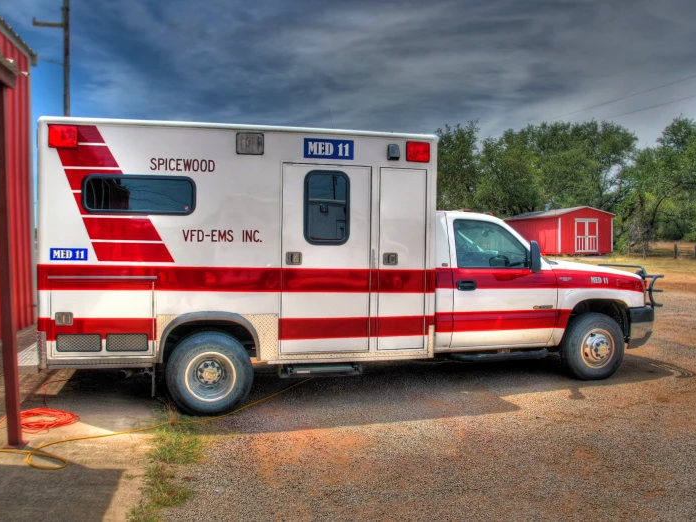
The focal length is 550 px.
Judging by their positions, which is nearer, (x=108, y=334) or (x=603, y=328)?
(x=108, y=334)

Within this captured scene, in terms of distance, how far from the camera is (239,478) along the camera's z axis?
13.0 ft

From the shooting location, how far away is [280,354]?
5406 millimetres

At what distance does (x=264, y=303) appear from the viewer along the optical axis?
5334 mm

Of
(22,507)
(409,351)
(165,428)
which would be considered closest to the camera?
(22,507)

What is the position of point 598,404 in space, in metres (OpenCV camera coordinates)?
(2.61, 1.49, 5.79)

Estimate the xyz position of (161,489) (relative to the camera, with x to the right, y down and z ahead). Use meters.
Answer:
(-1.24, 1.52, 3.68)

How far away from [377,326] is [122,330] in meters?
2.43

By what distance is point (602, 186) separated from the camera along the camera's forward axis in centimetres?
5744

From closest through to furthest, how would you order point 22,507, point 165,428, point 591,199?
point 22,507 → point 165,428 → point 591,199

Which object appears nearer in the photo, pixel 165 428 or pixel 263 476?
pixel 263 476

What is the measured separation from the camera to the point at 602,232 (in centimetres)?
3988

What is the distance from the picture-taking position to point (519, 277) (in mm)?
6304

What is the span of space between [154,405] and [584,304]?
5.10m

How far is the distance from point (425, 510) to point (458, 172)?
1651 inches

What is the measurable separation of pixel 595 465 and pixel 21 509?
3.98 meters

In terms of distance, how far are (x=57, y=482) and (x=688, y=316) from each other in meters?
11.9

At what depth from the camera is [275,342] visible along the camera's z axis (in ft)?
17.7

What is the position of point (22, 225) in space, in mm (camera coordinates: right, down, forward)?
(-5589, -611, 9475)

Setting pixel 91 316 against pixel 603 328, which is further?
pixel 603 328

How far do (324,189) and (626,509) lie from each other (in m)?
3.63

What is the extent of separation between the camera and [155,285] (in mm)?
5139

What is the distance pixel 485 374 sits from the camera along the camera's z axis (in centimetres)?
704
